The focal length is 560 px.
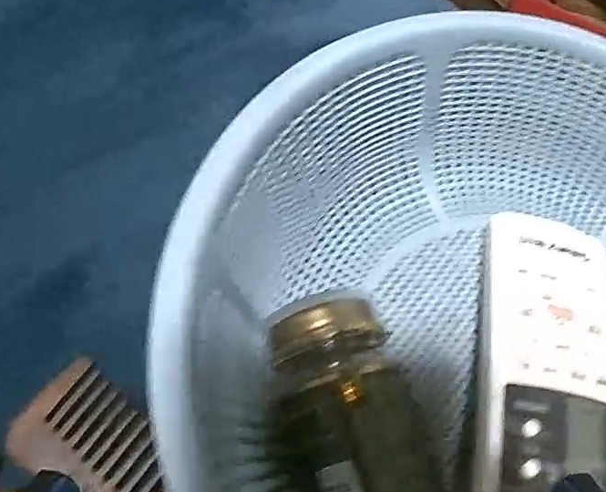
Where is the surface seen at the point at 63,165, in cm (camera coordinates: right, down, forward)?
(-11.4, -4.1, 25.1)

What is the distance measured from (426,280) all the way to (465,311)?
0.020 m

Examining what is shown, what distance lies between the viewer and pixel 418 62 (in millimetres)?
200

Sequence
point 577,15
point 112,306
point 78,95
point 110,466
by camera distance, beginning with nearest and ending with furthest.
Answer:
point 110,466 < point 112,306 < point 78,95 < point 577,15

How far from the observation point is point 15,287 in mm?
224

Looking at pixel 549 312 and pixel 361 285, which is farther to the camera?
pixel 361 285

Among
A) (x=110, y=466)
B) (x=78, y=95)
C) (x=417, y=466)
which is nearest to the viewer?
(x=417, y=466)

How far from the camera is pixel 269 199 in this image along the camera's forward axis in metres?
0.186

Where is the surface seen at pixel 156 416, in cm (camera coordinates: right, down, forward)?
(-3.7, 4.2, 13.2)

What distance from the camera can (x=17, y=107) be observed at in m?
0.268

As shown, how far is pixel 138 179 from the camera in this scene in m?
0.248

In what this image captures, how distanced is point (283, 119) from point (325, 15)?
5.93 inches

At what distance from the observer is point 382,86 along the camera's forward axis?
0.200 metres

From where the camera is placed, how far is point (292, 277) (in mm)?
209

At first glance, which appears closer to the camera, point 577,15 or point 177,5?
point 177,5

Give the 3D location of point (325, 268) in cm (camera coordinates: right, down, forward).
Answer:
(0.9, 0.9, 22.4)

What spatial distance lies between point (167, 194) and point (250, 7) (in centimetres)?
12.5

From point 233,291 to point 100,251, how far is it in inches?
3.50

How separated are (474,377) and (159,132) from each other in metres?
0.178

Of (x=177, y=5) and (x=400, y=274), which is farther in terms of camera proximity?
(x=177, y=5)

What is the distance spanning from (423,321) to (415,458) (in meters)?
0.072

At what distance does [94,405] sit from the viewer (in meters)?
0.202

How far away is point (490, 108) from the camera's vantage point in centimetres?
22.4
